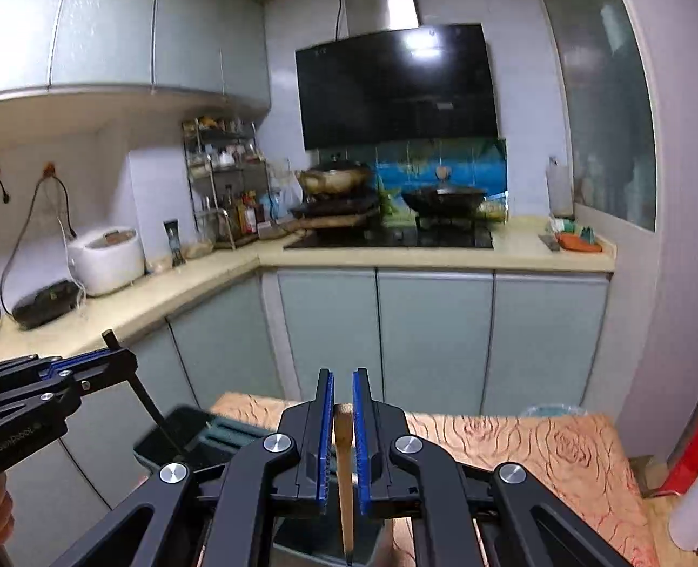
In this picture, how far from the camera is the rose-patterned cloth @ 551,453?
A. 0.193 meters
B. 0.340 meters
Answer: B
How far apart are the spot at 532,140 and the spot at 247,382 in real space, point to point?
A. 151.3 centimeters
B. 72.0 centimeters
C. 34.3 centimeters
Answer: A
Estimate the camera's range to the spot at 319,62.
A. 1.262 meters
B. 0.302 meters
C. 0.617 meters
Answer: A
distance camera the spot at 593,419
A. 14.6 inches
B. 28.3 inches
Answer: A
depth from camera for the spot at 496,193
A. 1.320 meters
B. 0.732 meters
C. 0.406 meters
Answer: A
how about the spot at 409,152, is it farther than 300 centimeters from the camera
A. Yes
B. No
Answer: B
